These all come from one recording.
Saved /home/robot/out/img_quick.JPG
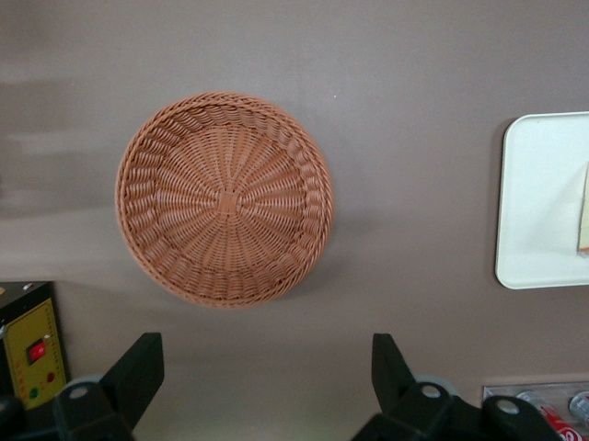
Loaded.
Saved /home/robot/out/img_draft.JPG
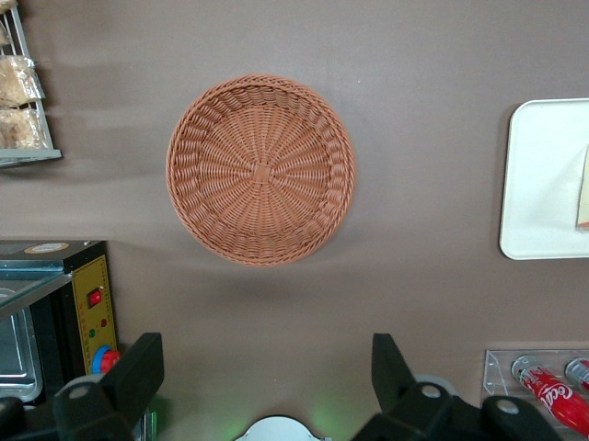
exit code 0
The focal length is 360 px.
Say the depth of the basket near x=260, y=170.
The estimated depth of the basket near x=260, y=170 from the camera is 59 cm.
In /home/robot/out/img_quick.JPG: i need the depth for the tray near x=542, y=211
The camera sees the tray near x=542, y=211 at a depth of 54 cm.
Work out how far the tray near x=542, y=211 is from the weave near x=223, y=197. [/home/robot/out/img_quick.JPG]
The distance separating the tray near x=542, y=211 and the weave near x=223, y=197 is roughly 48 cm.
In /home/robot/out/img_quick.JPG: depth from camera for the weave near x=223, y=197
Measured from the camera, the weave near x=223, y=197 is 52 cm away.
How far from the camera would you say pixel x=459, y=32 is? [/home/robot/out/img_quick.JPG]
The distance from the camera to pixel x=459, y=32 comes out to 49 cm.
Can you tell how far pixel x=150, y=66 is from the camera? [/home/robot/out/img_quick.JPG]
Measured from the camera, pixel x=150, y=66 is 49 cm away.
